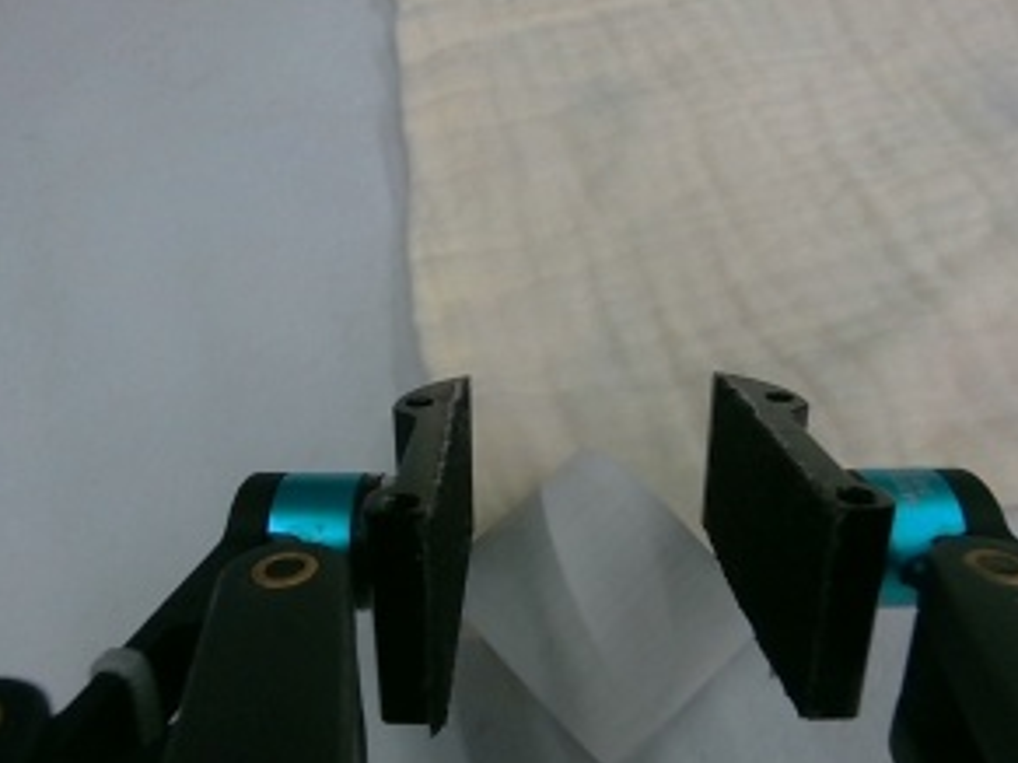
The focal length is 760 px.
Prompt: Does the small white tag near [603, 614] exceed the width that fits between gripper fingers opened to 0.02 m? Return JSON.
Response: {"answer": true}

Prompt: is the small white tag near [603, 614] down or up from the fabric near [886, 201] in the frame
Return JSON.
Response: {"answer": "down"}

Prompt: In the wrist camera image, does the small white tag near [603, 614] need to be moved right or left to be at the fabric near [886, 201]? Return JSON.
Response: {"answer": "right"}

